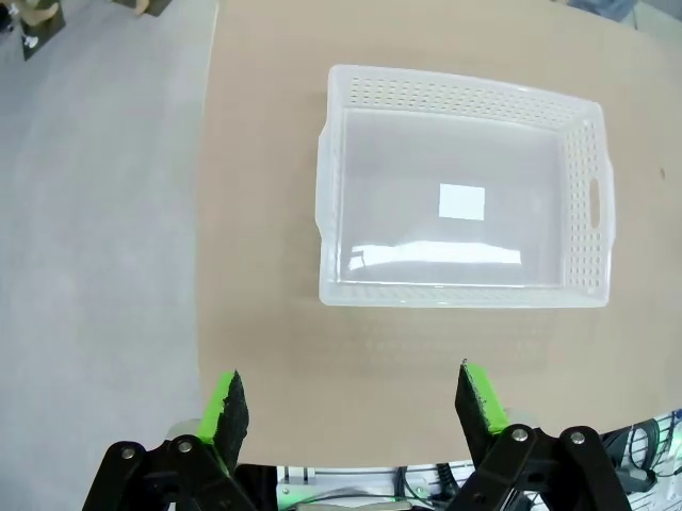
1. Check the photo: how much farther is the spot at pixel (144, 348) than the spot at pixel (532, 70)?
Seen from the camera, the spot at pixel (144, 348) lies further off than the spot at pixel (532, 70) by about 86.7 centimetres.
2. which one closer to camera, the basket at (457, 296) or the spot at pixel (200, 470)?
Of the spot at pixel (200, 470) and the basket at (457, 296), the one nearer the lens is the spot at pixel (200, 470).
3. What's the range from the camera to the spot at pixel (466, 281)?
The camera sees the spot at pixel (466, 281) at a depth of 39.3 centimetres.
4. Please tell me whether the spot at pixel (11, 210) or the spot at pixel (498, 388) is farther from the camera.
Seen from the camera, of the spot at pixel (11, 210) and the spot at pixel (498, 388) the further one is the spot at pixel (11, 210).
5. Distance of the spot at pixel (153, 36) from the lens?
By my estimate, the spot at pixel (153, 36) is 125.6 centimetres from the camera.
